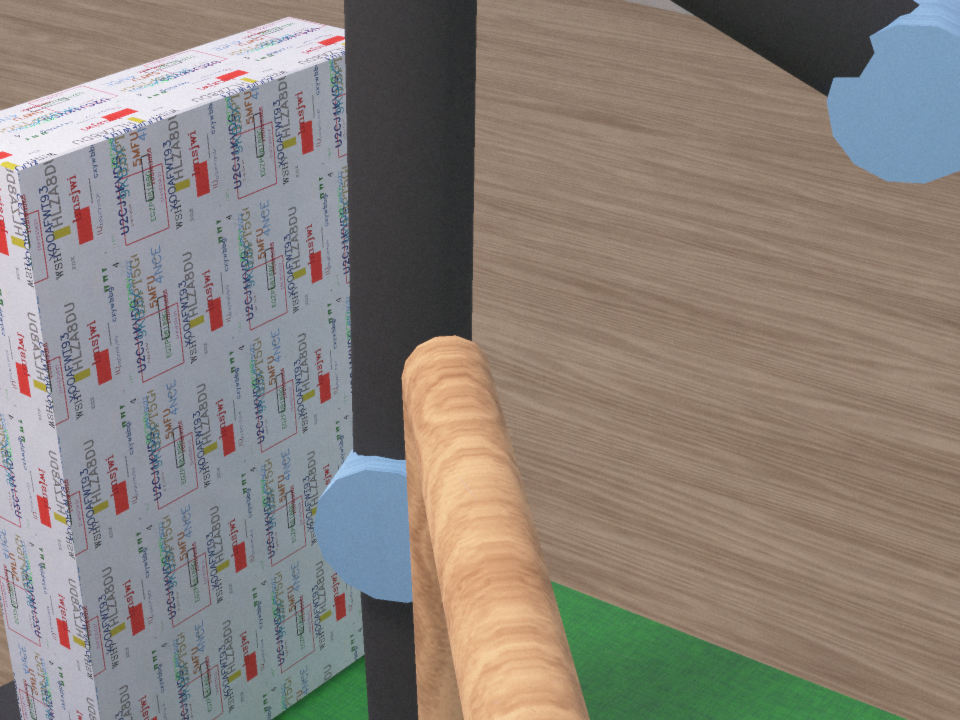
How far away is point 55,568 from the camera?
71.1 cm

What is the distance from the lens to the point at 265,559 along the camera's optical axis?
788 mm

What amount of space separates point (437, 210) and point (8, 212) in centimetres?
16.1

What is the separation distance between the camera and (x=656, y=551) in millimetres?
2092

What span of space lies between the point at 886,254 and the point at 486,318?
2.214ft

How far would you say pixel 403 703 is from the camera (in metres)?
0.687

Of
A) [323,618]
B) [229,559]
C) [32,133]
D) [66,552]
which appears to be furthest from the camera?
[323,618]

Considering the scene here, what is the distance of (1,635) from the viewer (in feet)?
6.471

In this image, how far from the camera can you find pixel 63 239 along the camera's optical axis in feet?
2.129

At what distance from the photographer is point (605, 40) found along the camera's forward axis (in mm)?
3931

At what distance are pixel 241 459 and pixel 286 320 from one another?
0.062 metres

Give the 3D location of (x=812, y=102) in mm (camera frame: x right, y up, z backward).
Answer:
(660, 511, -3523)

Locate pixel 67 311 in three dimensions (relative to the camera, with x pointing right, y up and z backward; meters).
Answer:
(-0.153, 0.018, -0.660)

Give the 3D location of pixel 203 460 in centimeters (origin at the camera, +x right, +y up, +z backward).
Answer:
(-11.5, -4.2, -73.9)

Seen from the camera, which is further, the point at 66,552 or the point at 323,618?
the point at 323,618

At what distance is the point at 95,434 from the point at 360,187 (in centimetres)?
16.6

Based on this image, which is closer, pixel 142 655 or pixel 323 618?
pixel 142 655

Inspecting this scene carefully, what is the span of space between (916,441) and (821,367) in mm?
232

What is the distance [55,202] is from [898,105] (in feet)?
0.981

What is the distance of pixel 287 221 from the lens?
2.426 ft

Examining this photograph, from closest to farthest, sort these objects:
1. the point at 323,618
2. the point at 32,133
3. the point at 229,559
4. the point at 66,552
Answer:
the point at 32,133 → the point at 66,552 → the point at 229,559 → the point at 323,618

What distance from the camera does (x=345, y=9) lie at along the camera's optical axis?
0.579 m
